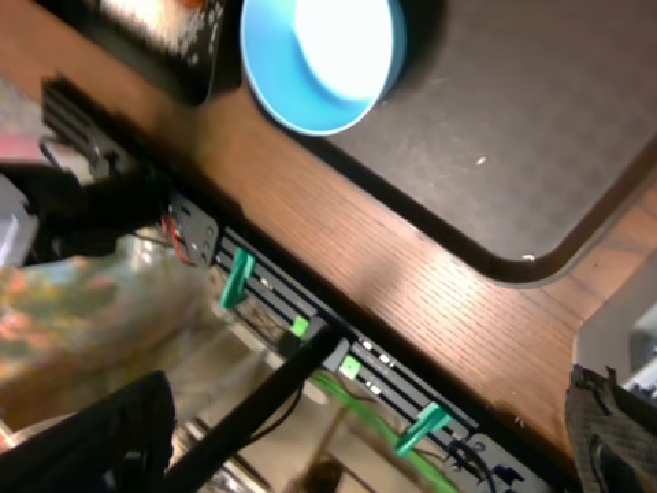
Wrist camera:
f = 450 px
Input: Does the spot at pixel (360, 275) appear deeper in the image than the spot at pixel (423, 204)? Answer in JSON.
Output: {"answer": true}
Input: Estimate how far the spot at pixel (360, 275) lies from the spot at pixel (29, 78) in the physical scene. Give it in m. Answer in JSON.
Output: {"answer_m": 0.510}
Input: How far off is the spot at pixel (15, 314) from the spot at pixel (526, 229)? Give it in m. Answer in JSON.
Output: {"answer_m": 1.407}
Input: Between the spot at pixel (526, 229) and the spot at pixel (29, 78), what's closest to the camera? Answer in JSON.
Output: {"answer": "spot at pixel (526, 229)"}
